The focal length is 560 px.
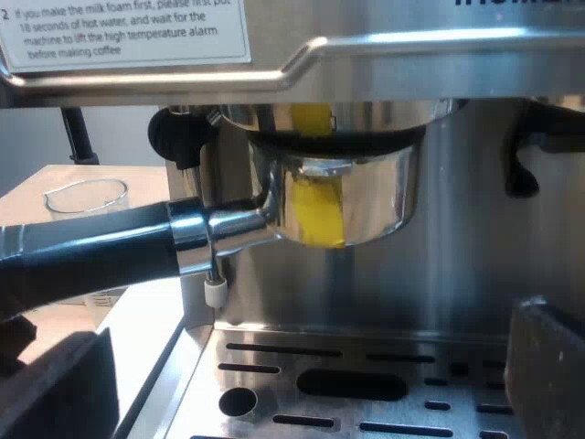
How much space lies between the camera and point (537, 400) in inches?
3.77

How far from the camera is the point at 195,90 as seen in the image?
0.504 ft

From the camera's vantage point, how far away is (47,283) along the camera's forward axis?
0.588 feet

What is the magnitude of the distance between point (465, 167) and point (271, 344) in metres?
0.14

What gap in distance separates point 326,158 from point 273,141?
2.1 cm

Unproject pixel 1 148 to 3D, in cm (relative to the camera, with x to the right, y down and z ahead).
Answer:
(-55.4, -15.1, 104.3)

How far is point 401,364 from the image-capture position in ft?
0.99

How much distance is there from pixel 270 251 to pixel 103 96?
0.531ft

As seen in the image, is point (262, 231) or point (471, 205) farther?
point (471, 205)

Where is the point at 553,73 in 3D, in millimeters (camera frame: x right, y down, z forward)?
(62, -39, 139)

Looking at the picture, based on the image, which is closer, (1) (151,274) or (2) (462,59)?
(2) (462,59)

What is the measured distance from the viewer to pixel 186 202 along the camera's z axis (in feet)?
0.66

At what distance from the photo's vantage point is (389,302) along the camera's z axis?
0.31 meters

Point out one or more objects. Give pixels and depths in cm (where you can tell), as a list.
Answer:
- metal holder (337, 197): 18.2 cm
- measuring glass (88, 197)

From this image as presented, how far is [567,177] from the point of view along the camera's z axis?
266 millimetres

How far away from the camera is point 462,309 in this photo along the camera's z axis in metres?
0.31

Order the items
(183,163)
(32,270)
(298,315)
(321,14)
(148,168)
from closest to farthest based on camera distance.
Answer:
1. (321,14)
2. (32,270)
3. (183,163)
4. (298,315)
5. (148,168)

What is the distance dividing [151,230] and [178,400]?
0.14 meters
